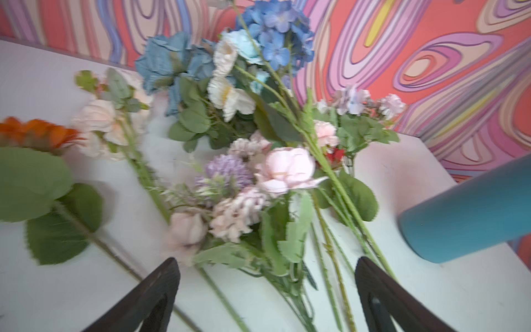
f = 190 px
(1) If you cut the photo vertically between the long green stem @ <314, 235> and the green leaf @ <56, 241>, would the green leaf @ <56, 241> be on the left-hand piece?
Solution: Yes.
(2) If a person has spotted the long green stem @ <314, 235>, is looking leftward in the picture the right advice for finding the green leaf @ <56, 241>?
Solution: Yes.
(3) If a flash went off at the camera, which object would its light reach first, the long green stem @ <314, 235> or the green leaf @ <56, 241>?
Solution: The green leaf.
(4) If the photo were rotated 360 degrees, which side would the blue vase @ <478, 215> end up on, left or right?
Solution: Right.
